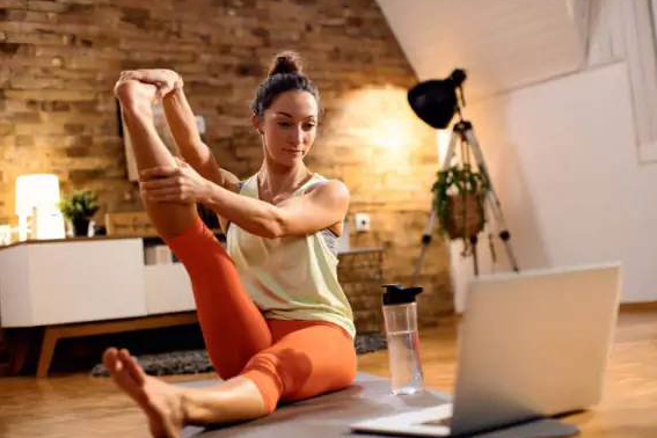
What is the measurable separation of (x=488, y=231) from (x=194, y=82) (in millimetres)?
2146

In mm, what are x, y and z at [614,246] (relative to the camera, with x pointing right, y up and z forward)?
(1675, -159, 4958)

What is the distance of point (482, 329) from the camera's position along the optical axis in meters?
1.49

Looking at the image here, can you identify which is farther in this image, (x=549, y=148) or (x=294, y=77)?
(x=549, y=148)

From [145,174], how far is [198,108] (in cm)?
347

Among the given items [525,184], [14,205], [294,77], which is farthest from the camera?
[525,184]

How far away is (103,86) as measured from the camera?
4859 mm

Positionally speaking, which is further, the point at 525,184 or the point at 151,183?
the point at 525,184

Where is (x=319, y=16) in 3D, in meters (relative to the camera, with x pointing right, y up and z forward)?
(-0.06, 1.35, 5.66)

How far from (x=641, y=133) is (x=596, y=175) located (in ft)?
1.27

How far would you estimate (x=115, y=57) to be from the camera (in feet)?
16.1

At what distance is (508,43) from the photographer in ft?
17.6

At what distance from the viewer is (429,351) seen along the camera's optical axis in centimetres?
367

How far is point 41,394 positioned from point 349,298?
7.18 feet

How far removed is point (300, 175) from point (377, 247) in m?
3.52

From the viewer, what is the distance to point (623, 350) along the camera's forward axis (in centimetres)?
296

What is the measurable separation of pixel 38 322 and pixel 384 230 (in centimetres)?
243

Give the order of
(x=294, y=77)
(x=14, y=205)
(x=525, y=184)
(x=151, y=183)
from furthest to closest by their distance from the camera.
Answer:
(x=525, y=184), (x=14, y=205), (x=294, y=77), (x=151, y=183)

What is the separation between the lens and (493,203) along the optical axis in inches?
212

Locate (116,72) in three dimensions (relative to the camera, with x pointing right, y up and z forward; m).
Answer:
(-1.23, 0.85, 4.91)

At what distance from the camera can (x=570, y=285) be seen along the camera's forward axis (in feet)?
5.24

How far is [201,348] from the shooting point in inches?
195

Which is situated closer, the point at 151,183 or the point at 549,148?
the point at 151,183
